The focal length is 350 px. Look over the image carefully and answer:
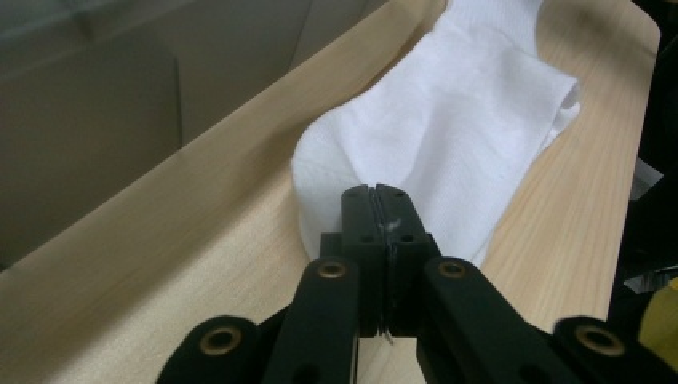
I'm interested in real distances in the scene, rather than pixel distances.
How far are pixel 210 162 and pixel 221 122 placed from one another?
1.9 cm

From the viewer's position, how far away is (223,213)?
0.408 ft

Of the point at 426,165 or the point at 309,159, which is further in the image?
the point at 426,165

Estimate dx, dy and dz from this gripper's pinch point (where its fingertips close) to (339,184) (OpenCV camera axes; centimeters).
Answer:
(-0.9, -1.0, 0.3)

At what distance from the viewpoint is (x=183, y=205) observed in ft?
0.396

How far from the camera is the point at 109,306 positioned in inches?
4.01

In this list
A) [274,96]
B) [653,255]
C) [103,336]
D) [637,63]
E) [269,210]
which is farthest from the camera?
[653,255]

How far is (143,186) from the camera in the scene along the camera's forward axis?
118mm

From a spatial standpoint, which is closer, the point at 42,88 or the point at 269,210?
the point at 42,88

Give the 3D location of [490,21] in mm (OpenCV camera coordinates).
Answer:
(92, -104, 210)

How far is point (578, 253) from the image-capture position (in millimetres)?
176

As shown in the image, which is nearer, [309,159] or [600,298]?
[309,159]

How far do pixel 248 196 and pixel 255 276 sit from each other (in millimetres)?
30

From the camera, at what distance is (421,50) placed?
0.183 metres

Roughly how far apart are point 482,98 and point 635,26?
0.290m

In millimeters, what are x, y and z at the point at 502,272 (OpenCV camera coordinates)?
(73, 36, 155)

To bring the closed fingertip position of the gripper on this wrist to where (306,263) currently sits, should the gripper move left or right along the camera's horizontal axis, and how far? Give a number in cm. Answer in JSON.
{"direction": "left", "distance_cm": 2.1}

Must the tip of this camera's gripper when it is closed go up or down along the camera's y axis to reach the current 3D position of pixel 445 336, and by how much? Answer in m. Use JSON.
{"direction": "down", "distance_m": 0.018}

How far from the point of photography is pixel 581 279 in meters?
0.169

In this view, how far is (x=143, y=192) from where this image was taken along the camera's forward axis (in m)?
0.118

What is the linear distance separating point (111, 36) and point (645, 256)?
463 mm

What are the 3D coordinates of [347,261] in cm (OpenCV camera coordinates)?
(0.2, 1.5, 7.3)

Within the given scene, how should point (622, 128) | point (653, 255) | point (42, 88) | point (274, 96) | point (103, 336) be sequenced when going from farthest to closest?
point (653, 255)
point (622, 128)
point (274, 96)
point (103, 336)
point (42, 88)

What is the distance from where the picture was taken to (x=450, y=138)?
0.161 metres

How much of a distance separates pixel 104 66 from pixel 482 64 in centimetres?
17.9

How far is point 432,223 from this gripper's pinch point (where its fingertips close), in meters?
0.030

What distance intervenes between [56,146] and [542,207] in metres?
0.201
